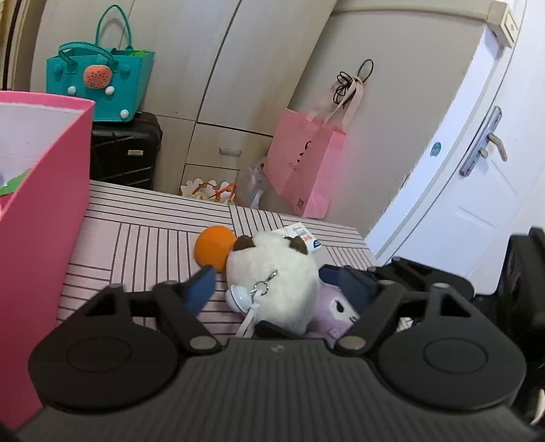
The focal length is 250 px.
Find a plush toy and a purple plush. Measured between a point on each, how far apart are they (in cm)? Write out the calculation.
Plush toy: at (273, 261), depth ≈ 17.9 cm
Purple plush: at (336, 317), depth ≈ 19.5 cm
Gap across the image ≈ 7.4 cm
Depth gap = 19.5 - 17.9 = 1.6 cm
Straight-line distance = √(gap across the image² + depth gap²) = √(7.4² + 1.6²) = 7.6 cm
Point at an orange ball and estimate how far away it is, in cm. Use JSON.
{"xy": [214, 243], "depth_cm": 21.1}
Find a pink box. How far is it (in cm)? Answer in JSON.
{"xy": [61, 201], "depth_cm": 12.9}
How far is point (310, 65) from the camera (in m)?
0.928
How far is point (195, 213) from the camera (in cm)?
28.0
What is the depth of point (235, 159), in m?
1.082
